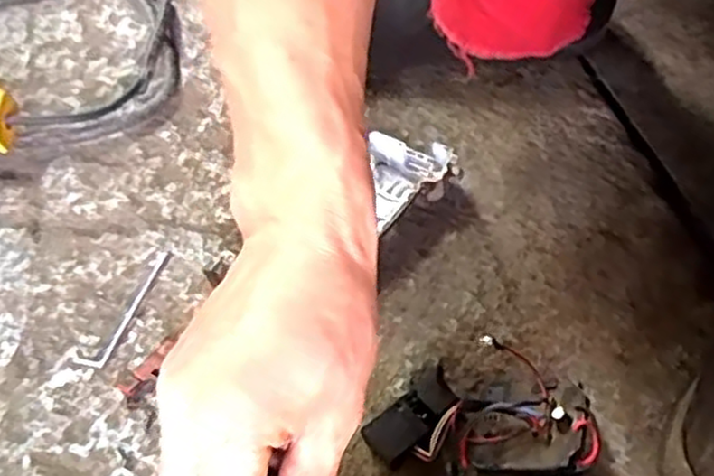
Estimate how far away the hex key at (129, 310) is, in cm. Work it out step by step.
Opposite edges: (172, 253), (72, 363)
Physical size: about 9.3 cm
Size in the image = sqrt((172 - 72)^2 + (363 - 253)^2) = 149 px
Focal length: about 720 px
Depth = focal length * physical size / size in the image = 720 * 9.3 / 149 = 44.9 cm
